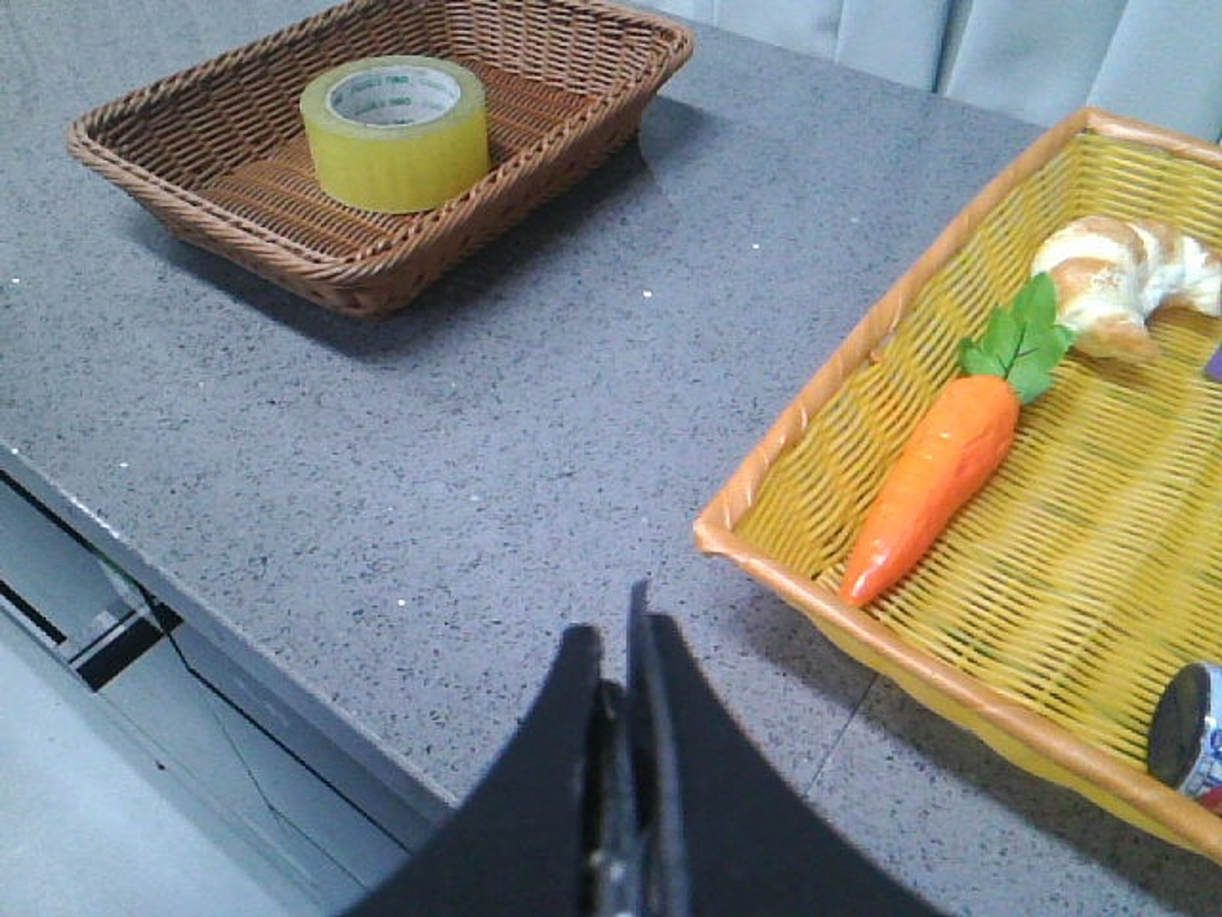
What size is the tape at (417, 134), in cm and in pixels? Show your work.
Real size ≈ 10.5 cm
Edges: (308, 140), (485, 127)
Size in the image = √((485 − 308)² + (140 − 127)²) = 177 px
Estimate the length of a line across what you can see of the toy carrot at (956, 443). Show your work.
Real size ≈ 3.7 cm
Edges: (921, 422), (996, 468)
Size in the image = √((996 − 921)² + (468 − 422)²) = 88 px
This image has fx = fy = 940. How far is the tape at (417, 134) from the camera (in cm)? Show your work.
Distance = focal length × real size ÷ size in the image = 940 × 10.5 ÷ 177 = 55.8 cm
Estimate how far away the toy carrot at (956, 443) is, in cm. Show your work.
Distance = focal length × real size ÷ size in the image = 940 × 3.7 ÷ 88 = 39.5 cm
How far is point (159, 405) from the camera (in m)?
0.478
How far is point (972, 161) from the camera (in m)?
0.657
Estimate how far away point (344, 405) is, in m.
0.480
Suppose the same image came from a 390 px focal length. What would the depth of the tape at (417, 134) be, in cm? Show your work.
Distance = focal length × real size ÷ size in the image = 390 × 10.5 ÷ 177 = 23.1 cm
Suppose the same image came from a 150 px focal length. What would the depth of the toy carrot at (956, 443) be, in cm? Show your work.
Distance = focal length × real size ÷ size in the image = 150 × 3.7 ÷ 88 = 6.3 cm
